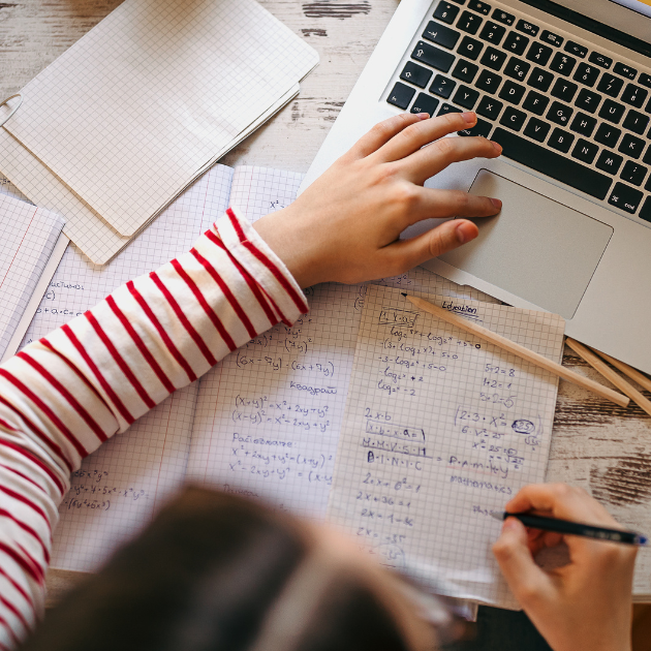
> Quick one: depth of the notebook page at x=160, y=429?
around 55.6 centimeters
> How far into the scene is the laptop key at x=552, y=163, counting from the camera?
around 58.5 centimeters
> I want the depth gap: how far behind the black pen at x=574, y=528 is the spot at x=214, y=50?
around 13.0 centimeters
> i need the depth for the open notebook at x=301, y=399
around 56.5 centimeters
